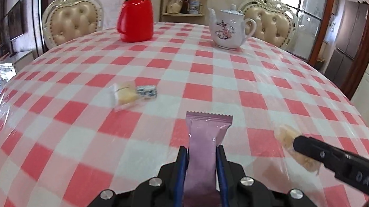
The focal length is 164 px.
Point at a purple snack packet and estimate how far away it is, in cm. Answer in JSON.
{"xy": [205, 148], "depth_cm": 11.8}
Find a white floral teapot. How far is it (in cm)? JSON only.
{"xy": [229, 29], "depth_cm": 51.0}
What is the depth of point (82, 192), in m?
0.130
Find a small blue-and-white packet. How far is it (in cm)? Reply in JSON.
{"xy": [146, 91], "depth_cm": 27.1}
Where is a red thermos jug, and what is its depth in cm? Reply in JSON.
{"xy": [135, 14], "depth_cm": 47.6}
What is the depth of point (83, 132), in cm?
19.6
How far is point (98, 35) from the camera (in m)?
0.631
